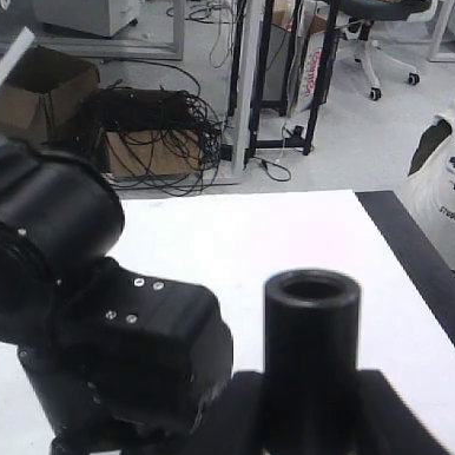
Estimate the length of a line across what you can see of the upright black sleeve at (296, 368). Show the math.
Physical size ≈ 1.7 cm
Endpoints: (264, 368), (355, 370)
Size in pixels = √((355 - 264)² + (370 - 368)²) = 91 px
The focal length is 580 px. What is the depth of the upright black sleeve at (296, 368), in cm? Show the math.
Distance = focal length × physical size / size in pixels = 580 × 1.7 / 91 = 10.8 cm
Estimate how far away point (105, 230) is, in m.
0.286
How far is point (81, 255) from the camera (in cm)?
27.3
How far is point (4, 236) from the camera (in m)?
0.254
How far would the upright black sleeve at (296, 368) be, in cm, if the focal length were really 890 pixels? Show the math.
Distance = focal length × physical size / size in pixels = 890 × 1.7 / 91 = 16.6 cm
